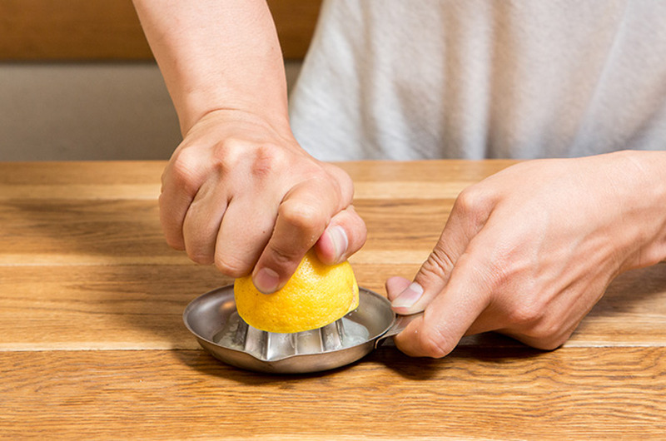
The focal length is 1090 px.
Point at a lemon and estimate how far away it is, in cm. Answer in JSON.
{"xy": [300, 298], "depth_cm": 52.4}
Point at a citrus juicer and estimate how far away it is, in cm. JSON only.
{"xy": [293, 345], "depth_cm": 55.0}
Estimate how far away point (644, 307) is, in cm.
59.5
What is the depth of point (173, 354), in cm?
54.5
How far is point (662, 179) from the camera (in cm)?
58.2
